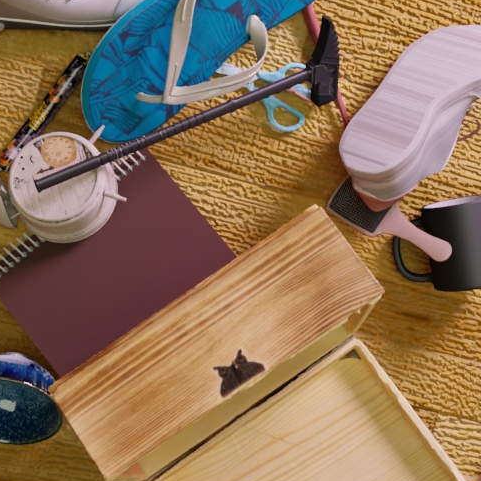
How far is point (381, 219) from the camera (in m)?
0.923
